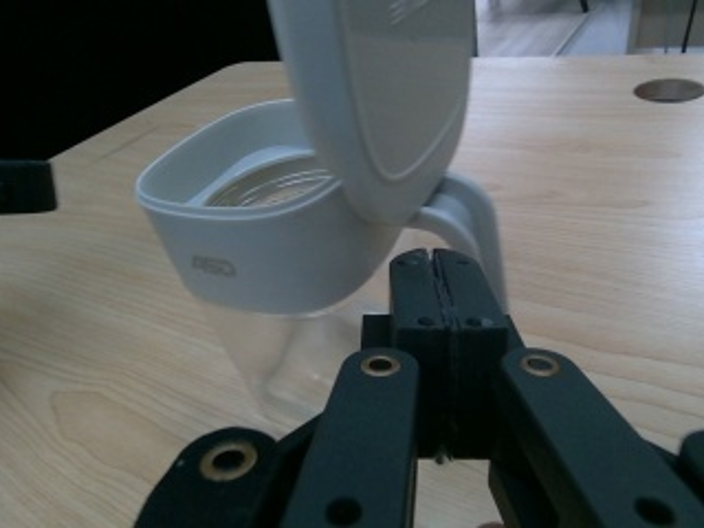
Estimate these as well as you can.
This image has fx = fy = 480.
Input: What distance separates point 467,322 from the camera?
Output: 8.1 cm
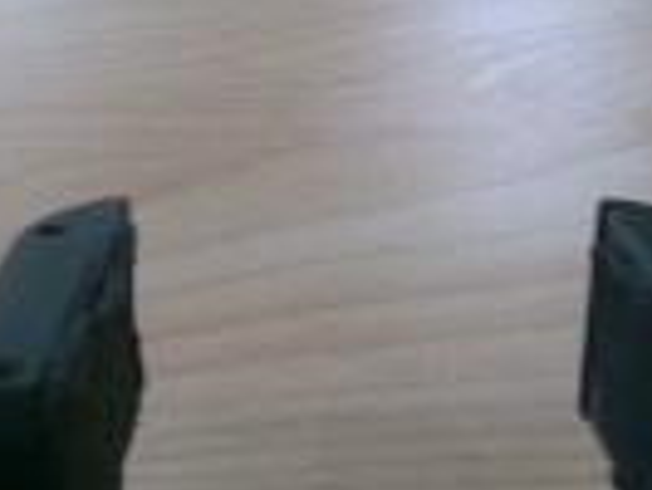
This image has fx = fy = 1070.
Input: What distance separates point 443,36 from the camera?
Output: 23.5 cm
